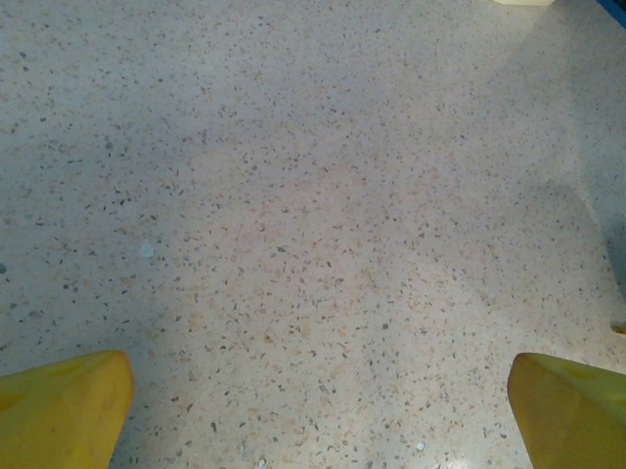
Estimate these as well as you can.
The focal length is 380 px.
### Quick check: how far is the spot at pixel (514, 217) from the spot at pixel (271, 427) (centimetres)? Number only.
22.8

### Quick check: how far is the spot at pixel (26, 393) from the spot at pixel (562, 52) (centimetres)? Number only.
54.1

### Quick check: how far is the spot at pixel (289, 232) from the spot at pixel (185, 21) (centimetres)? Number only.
18.8

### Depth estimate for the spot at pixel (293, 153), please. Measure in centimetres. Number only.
25.6

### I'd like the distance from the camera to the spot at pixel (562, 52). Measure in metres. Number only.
0.424

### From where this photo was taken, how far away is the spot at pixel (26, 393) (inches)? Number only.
2.8

